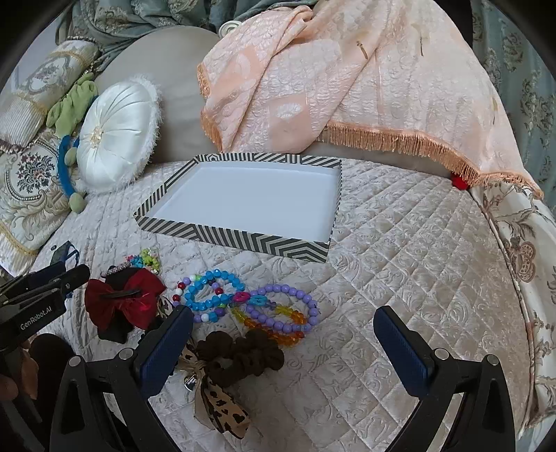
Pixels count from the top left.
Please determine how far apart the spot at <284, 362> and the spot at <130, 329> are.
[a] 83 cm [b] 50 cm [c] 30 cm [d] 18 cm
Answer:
d
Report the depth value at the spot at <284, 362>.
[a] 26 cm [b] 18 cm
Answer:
b
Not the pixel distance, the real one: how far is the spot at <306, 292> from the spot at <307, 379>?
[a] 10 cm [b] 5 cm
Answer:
a
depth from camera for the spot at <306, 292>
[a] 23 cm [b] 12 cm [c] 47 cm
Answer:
a
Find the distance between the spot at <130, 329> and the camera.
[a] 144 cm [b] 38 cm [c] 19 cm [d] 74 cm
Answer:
c
